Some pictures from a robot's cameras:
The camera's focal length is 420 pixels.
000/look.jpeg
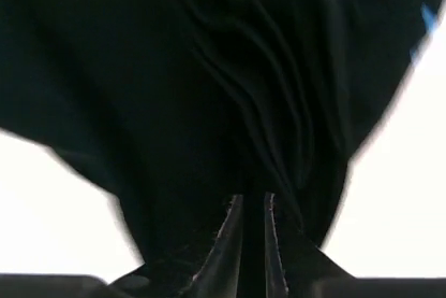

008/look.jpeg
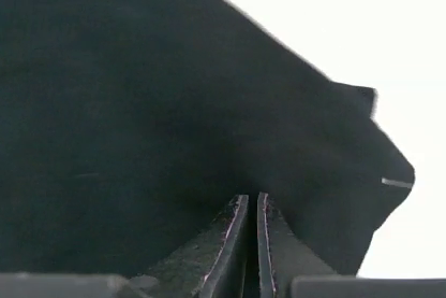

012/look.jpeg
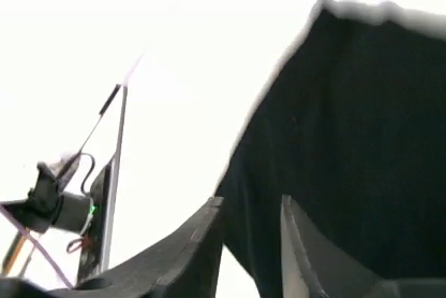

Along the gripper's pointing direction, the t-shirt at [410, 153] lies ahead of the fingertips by 6 cm.
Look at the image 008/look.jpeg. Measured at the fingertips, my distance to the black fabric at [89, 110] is 7 cm.
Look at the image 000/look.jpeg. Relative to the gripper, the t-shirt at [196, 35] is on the left.
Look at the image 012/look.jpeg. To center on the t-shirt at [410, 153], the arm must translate right.
